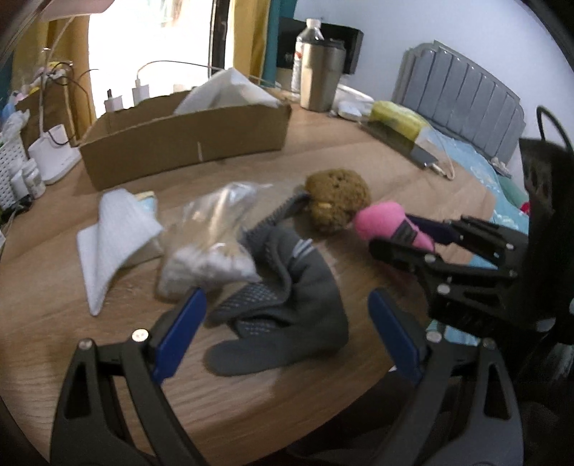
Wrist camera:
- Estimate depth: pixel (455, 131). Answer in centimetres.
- 150.2 cm
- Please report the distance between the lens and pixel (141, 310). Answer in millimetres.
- 121 mm
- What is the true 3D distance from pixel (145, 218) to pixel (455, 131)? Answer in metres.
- 2.429 m
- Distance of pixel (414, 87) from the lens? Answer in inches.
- 56.5 in
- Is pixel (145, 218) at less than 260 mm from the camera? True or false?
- true
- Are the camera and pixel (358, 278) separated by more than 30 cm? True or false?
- false
